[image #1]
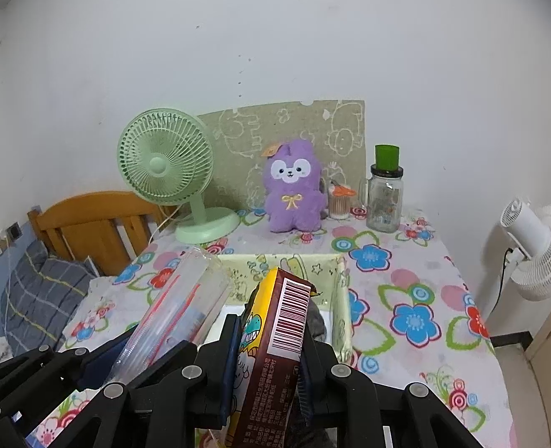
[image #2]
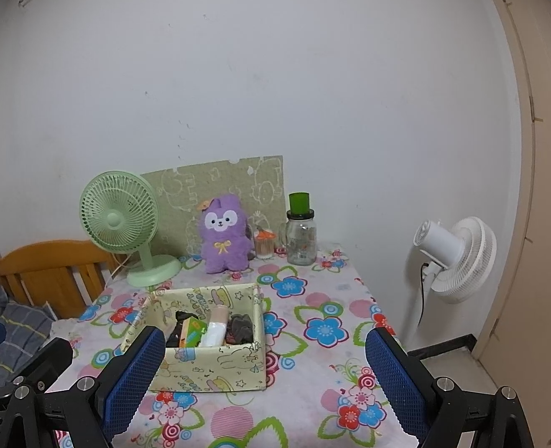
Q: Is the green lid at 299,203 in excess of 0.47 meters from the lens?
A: Yes.
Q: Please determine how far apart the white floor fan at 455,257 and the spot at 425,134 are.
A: Close to 0.409 meters.
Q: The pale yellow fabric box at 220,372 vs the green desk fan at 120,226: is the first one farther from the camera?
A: No.
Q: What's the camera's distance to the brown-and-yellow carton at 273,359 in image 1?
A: That's 0.078 meters.
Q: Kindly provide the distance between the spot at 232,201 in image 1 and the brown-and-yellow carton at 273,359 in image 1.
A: About 0.674 meters apart.
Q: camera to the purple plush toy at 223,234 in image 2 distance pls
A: About 0.669 meters from the camera.
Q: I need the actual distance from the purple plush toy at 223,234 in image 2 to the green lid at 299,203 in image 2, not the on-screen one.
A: 0.214 meters or so.
